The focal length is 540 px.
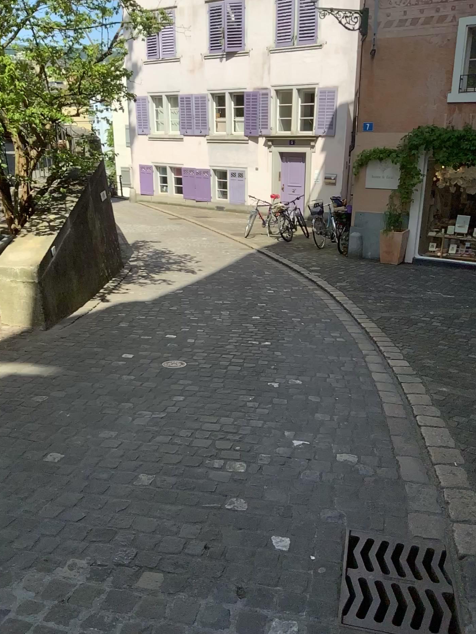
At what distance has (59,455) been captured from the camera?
8.93 ft

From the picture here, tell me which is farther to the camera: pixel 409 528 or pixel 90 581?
pixel 409 528

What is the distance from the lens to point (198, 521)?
7.23 feet

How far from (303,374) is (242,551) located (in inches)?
85.5

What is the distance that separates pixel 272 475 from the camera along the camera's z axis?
8.39ft

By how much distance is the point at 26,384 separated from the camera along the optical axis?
3.69m

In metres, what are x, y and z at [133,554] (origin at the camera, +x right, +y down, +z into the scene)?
(-0.39, 0.88, 1.99)

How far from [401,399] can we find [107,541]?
7.31ft

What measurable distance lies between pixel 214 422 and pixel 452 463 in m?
1.30

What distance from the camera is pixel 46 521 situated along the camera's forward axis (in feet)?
7.20

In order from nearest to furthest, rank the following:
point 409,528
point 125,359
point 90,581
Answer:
1. point 90,581
2. point 409,528
3. point 125,359

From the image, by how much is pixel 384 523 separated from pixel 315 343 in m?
2.82

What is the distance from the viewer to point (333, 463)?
269cm

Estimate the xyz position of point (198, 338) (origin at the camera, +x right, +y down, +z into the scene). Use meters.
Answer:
(-0.36, 0.20, 4.99)

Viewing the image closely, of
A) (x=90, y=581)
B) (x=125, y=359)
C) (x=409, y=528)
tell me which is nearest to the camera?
(x=90, y=581)

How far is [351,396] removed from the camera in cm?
363

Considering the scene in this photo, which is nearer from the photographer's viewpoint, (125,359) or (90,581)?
(90,581)

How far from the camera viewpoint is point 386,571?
1.95m

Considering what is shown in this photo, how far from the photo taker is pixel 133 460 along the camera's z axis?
8.82 ft

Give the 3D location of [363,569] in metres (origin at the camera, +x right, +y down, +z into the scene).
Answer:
(0.46, 0.92, 1.97)

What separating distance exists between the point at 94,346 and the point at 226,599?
320 centimetres

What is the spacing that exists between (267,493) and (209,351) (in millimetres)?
2287
